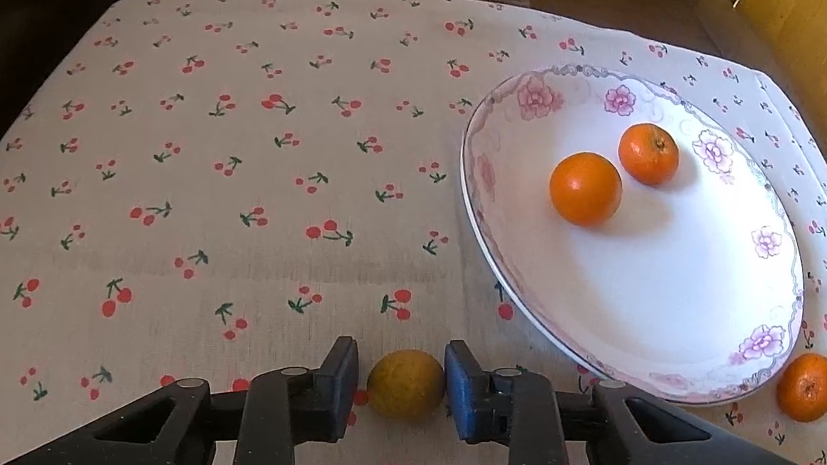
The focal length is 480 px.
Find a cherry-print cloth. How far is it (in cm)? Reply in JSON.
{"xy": [229, 182], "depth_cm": 20.9}
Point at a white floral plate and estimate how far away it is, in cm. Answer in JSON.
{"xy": [679, 298], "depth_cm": 19.9}
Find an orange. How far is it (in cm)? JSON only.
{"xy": [583, 182], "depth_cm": 19.2}
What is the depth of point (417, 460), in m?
0.157
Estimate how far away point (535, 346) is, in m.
0.186
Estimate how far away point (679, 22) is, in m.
0.904
